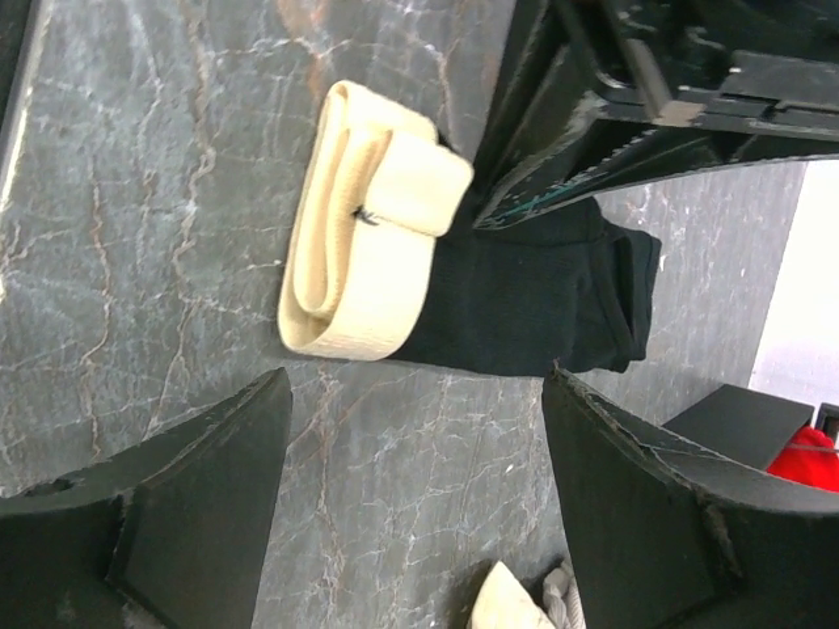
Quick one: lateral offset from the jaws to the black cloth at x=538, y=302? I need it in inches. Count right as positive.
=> 2.0
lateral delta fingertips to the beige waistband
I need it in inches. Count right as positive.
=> -0.3
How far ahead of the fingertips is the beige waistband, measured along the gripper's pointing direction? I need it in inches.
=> 1.6
